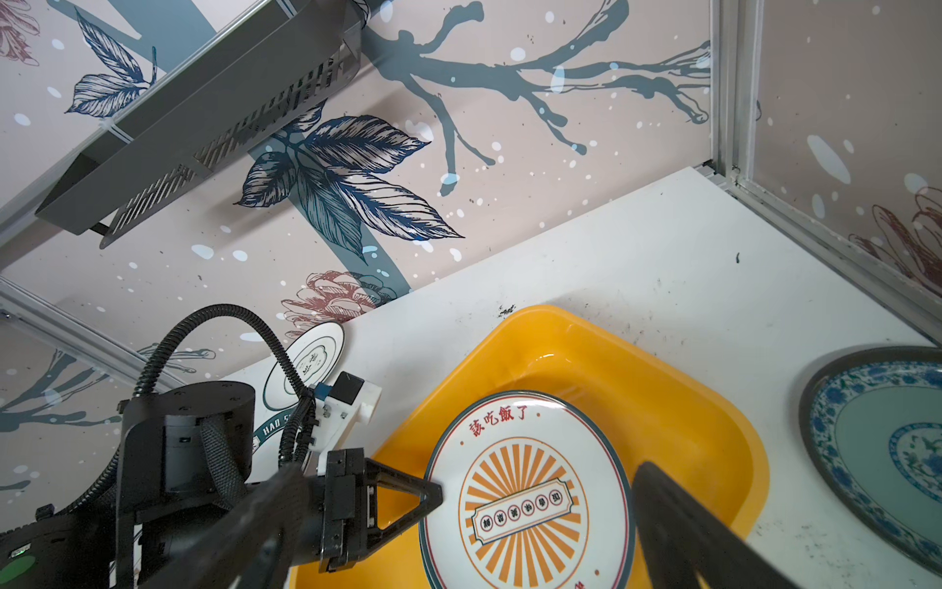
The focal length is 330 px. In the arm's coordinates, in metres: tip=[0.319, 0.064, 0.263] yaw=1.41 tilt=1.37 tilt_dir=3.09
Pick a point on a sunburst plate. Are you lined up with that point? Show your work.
Sunburst plate: pixel (524, 499)
Going straight down, the gripper lands: below the picture
Offset right in the picture ≈ -0.055 m
Offset up in the picture ≈ 0.075 m
Picture right, in the arm's axes = (cos(yaw), sin(yaw)) = (cos(1.41), sin(1.41)) = (0.160, 0.987)
Picture up, in the arm's axes = (-sin(yaw), cos(yaw)) = (-0.987, 0.160)
Move = offset right × picture right + offset up × picture up = -0.055 × (0.160, 0.987) + 0.075 × (-0.987, 0.160) = (-0.083, -0.042) m
Goal = tip + move = (0.319, 0.064) + (-0.083, -0.042) = (0.236, 0.022) m
Distance to move = √((-0.083)² + (-0.042)²) = 0.093 m
Lined up (within 0.02 m)? 0.093 ≥ 0.02, so no
